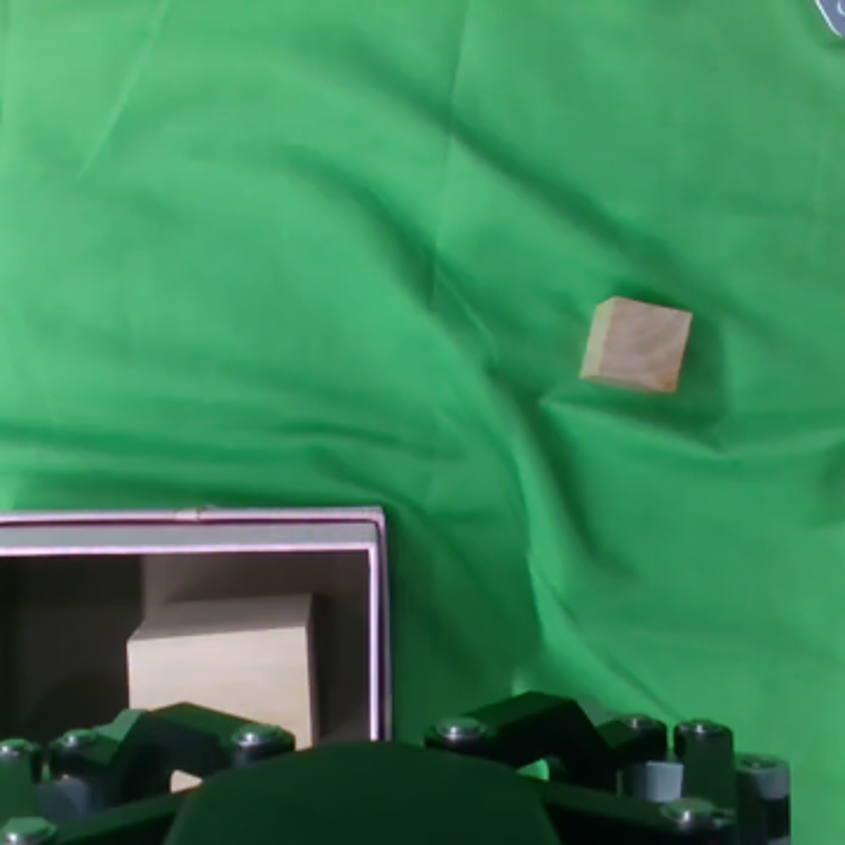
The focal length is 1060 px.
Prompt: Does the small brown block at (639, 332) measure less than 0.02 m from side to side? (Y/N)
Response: N.

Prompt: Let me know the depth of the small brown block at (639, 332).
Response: The small brown block at (639, 332) lies at roughly 39.9 cm from the camera.

